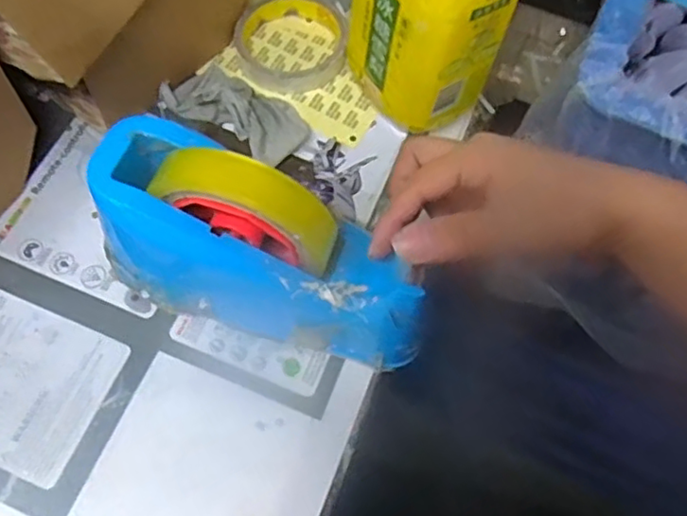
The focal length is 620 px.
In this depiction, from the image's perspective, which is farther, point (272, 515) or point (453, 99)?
point (453, 99)

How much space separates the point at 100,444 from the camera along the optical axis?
36.3 cm

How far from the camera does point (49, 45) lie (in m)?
0.325

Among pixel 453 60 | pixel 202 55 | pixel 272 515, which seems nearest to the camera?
pixel 272 515

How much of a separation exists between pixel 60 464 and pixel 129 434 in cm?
4.0

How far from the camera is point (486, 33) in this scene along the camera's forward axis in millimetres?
383

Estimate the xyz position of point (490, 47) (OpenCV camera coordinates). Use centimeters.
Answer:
(9.6, -13.7, 40.1)

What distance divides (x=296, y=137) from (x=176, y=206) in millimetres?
158

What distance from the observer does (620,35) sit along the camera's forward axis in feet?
1.278

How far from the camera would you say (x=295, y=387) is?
1.252 feet

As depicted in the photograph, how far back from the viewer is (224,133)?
45.8 centimetres

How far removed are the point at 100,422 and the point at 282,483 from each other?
0.371 feet

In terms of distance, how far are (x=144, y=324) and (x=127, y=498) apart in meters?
0.101

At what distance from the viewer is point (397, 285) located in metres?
0.348

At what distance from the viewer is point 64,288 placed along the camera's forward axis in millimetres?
398

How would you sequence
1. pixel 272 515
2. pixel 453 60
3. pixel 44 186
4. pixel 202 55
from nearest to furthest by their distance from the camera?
pixel 272 515
pixel 453 60
pixel 44 186
pixel 202 55

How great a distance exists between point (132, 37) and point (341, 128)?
6.31 inches

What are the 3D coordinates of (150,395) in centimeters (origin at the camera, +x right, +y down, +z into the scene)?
(-11.7, 8.3, 37.5)

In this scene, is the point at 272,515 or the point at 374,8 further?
the point at 374,8

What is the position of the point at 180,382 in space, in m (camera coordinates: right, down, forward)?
(-0.100, 0.076, 0.380)

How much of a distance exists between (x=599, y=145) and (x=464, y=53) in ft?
0.336

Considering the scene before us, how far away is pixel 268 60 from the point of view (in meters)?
0.491

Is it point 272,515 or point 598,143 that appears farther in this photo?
point 598,143
